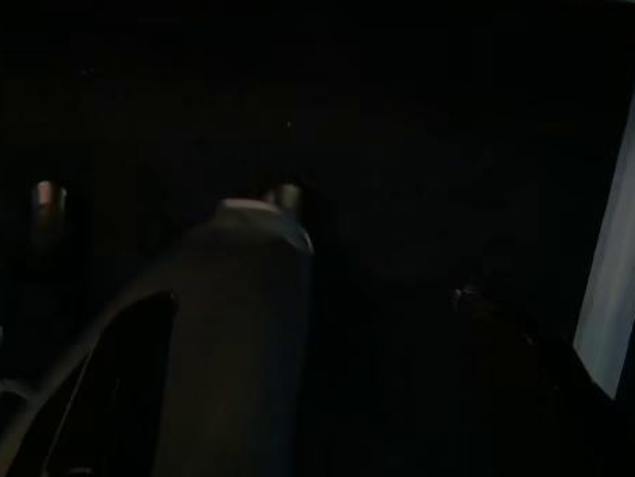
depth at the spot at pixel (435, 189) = 60.3 cm
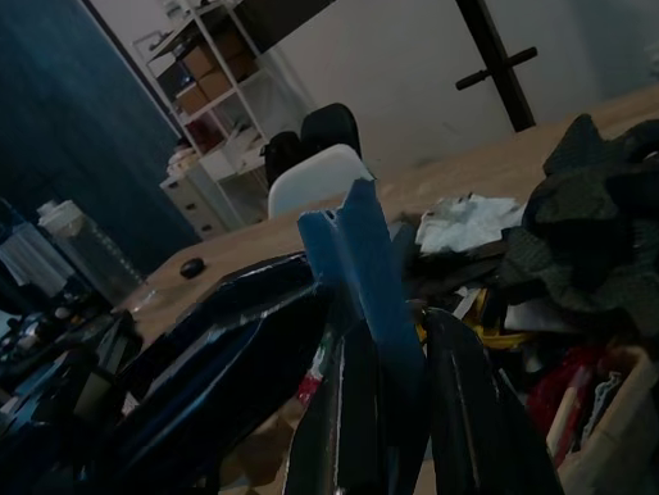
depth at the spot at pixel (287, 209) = 113.8 cm
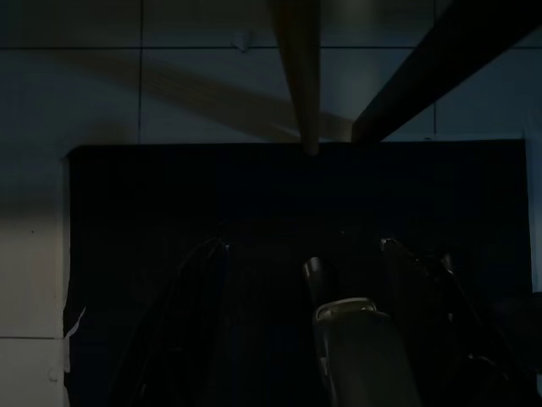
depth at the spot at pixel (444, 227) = 64.6 cm
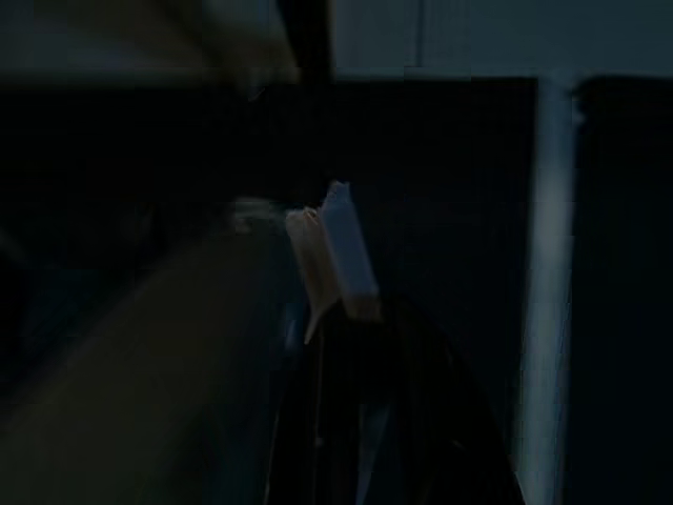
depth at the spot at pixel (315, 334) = 8.7 cm
